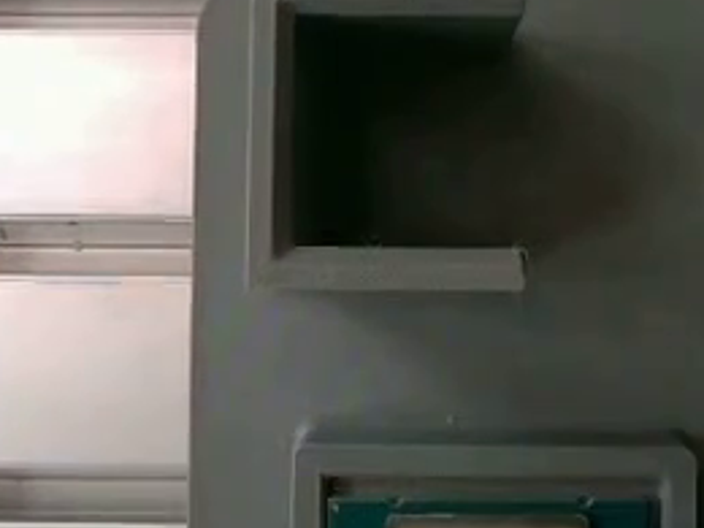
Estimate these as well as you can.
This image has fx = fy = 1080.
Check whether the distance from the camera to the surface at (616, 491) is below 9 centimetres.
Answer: no
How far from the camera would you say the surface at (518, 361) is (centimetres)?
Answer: That's 16.6 centimetres.
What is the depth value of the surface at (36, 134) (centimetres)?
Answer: I'd say 17.6 centimetres.
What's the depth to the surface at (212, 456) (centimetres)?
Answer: Around 17.0 centimetres.
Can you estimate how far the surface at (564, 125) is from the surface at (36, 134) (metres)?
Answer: I get 0.085 metres.
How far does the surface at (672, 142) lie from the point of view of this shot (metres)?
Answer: Its depth is about 0.164 metres.
